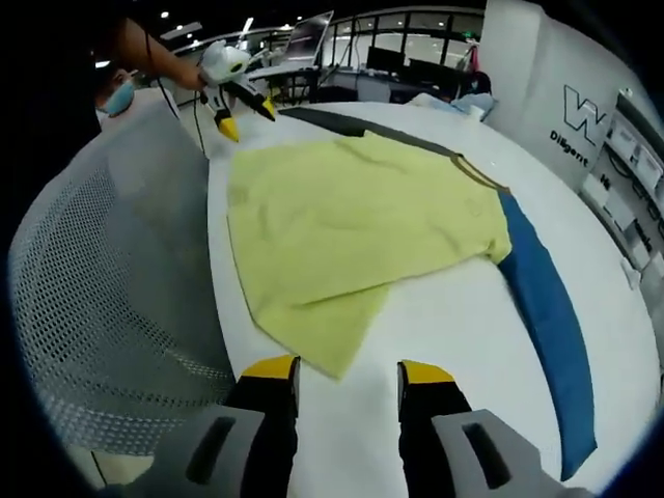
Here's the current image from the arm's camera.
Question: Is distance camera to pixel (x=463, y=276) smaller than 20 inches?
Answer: Yes.

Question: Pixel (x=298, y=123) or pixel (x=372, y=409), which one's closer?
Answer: pixel (x=372, y=409)

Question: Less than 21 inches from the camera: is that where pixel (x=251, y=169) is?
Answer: Yes.

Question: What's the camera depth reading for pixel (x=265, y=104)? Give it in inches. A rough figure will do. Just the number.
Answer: 12

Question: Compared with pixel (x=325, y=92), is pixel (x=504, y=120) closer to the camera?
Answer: Yes.

